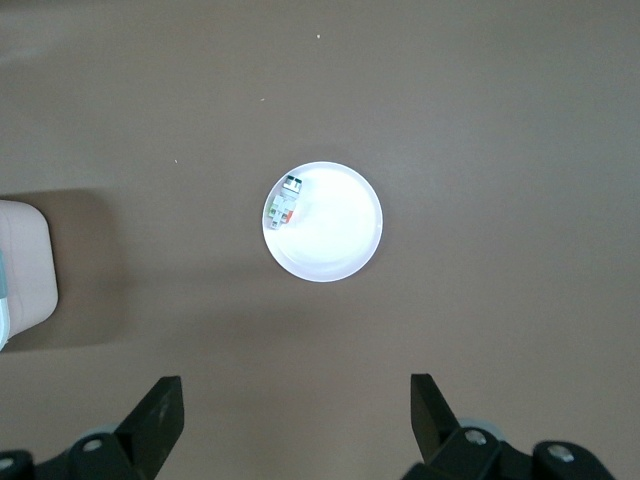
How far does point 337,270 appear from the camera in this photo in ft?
2.01

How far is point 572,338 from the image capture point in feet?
2.02

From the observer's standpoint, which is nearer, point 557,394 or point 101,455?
point 101,455

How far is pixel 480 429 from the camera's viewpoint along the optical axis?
0.11m

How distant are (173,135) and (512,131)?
0.53 m

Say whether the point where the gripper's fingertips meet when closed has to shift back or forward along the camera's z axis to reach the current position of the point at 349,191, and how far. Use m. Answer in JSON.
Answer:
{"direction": "forward", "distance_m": 0.440}

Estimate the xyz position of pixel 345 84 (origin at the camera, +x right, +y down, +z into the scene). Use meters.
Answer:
(0.036, -0.242, 0.594)

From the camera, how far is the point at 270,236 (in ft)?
1.98

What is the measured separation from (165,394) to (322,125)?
1.722 feet

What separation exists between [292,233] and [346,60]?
0.28 meters

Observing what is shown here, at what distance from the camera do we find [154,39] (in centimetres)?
59.7

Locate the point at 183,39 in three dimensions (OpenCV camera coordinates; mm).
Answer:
(-215, -314, 596)

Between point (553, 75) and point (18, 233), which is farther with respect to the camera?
point (553, 75)

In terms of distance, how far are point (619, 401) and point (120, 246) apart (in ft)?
2.78

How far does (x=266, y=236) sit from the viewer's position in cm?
60.1

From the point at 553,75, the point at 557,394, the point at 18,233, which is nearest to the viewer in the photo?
the point at 18,233

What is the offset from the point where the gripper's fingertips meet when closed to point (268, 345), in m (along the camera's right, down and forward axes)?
(-0.077, 0.110, 0.466)

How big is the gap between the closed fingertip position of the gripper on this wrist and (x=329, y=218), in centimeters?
45.5

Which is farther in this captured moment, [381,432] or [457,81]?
[381,432]

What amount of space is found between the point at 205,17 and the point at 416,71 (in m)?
0.34

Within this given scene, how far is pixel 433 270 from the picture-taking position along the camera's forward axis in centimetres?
61.3

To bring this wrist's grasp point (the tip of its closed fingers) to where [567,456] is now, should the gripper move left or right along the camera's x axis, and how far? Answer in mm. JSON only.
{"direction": "right", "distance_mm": 70}

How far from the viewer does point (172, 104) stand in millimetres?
604

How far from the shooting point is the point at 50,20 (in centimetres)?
60.0

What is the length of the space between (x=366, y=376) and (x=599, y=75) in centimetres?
58.9

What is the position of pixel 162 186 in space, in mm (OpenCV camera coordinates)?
(-255, -88, 615)

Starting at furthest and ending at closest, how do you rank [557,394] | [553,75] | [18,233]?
[557,394] > [553,75] > [18,233]
